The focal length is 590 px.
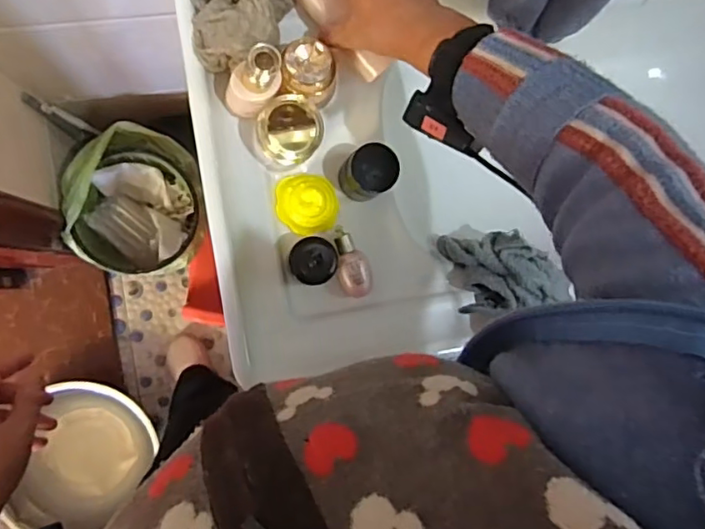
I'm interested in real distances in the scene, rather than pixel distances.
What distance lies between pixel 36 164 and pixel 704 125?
1027mm

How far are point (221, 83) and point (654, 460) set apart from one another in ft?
1.67

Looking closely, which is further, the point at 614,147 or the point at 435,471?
the point at 614,147

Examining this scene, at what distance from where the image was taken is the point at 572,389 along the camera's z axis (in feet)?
0.77

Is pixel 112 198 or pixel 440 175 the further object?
pixel 112 198

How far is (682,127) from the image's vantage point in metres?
0.83

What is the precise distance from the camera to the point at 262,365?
0.56 m

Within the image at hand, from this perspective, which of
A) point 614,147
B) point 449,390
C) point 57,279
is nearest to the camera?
point 449,390

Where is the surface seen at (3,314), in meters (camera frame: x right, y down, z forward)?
(-0.738, 0.107, 1.249)

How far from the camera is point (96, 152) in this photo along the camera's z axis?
1028 mm

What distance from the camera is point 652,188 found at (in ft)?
1.03

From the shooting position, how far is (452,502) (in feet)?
0.69

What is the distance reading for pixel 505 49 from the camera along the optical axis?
41.6 centimetres

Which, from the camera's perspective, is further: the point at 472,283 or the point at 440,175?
the point at 440,175

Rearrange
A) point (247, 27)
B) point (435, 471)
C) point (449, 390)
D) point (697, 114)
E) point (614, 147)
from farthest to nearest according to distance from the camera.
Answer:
point (697, 114) > point (247, 27) > point (614, 147) > point (449, 390) > point (435, 471)

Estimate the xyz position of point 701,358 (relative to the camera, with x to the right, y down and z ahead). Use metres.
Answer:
(0.113, 0.030, 0.190)

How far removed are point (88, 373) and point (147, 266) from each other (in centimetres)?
35.6

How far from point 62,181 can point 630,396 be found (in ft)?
3.35

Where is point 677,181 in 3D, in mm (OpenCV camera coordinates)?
(169, -43, 307)

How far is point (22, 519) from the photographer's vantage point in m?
1.17

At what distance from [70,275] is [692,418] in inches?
50.61

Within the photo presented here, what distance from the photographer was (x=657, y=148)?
0.33 metres

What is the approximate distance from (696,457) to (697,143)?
78.1 centimetres
